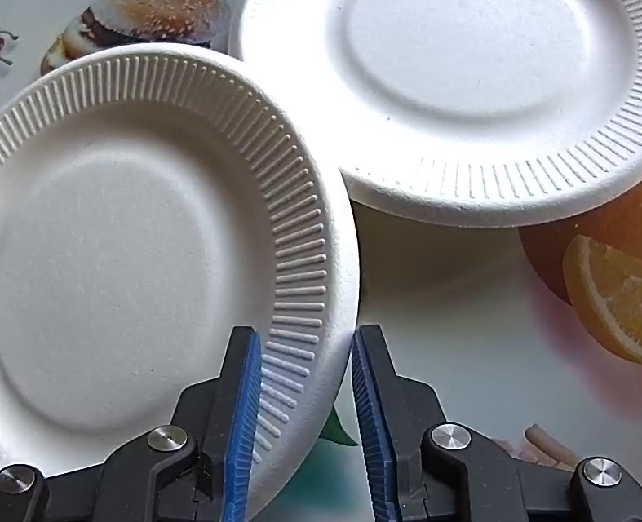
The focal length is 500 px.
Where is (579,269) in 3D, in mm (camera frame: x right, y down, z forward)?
(79, 4, 139)

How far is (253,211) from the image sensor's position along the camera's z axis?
142 millimetres

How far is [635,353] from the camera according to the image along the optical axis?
12.8 centimetres

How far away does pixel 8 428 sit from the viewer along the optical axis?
0.138m

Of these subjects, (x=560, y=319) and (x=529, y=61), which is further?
(x=529, y=61)

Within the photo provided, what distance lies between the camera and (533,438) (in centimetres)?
12.6

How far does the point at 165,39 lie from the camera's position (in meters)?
0.198

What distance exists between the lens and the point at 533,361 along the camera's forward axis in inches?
5.25

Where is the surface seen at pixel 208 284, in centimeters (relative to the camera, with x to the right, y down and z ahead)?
(-3.2, 0.7, 14.3)

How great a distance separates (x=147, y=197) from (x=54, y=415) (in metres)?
0.078

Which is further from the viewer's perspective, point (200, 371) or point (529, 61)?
point (529, 61)

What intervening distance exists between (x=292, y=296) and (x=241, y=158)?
0.046m

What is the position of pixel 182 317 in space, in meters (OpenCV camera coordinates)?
(-0.040, 0.017, 0.141)

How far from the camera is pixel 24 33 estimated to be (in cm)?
22.0

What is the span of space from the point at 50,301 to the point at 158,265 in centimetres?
4.3

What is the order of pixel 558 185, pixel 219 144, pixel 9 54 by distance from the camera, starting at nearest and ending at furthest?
1. pixel 558 185
2. pixel 219 144
3. pixel 9 54

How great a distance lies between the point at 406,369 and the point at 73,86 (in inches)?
5.98

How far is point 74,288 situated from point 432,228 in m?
0.116

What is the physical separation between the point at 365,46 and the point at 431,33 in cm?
2.6

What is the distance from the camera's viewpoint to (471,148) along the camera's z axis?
5.84 inches

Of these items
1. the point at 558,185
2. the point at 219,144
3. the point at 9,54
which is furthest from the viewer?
the point at 9,54

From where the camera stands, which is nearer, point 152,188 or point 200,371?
point 200,371

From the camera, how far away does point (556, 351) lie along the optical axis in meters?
0.133
